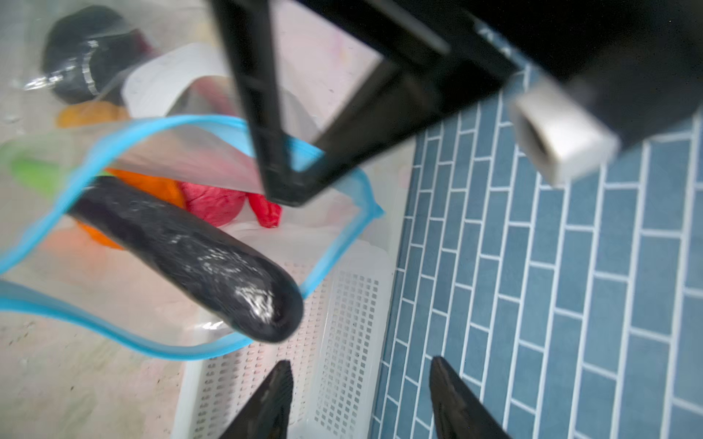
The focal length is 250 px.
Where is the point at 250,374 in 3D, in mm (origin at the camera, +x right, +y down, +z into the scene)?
(-159, 201, 367)

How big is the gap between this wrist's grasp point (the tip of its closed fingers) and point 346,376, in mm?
366

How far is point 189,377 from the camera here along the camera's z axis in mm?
313

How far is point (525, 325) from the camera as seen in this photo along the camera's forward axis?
420 millimetres

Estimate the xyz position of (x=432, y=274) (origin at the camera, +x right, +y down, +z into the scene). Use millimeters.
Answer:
(167, 94, 558)

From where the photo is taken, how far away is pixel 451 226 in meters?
0.54

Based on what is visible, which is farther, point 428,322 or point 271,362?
point 428,322

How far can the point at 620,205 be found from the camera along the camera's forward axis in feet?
1.18

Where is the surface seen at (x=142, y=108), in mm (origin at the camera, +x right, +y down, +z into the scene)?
(-151, -80, 174)

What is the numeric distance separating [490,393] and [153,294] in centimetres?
53.9

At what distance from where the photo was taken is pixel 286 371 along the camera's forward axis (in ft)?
0.28

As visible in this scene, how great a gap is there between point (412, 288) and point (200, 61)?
21.22 inches

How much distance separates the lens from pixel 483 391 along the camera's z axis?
1.482 ft

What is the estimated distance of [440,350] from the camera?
1.712ft

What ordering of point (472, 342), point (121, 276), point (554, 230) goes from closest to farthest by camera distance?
1. point (121, 276)
2. point (554, 230)
3. point (472, 342)

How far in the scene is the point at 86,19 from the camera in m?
0.20

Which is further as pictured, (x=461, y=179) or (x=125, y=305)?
(x=461, y=179)

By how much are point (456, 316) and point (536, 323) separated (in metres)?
0.14

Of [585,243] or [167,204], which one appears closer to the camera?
[167,204]

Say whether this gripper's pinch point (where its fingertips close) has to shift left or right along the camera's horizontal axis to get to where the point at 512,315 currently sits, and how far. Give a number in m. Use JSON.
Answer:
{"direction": "right", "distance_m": 0.273}

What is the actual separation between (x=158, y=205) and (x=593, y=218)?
0.53m

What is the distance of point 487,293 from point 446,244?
122 mm

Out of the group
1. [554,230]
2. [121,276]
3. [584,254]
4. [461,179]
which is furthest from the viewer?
[461,179]

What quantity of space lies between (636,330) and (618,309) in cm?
2.9

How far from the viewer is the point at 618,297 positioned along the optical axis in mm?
347

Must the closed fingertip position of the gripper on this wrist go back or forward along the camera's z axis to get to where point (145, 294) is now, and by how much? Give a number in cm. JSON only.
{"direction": "forward", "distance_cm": 18.4}

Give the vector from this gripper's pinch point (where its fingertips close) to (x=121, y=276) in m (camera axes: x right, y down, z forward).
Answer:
(-0.251, -0.004, 0.170)
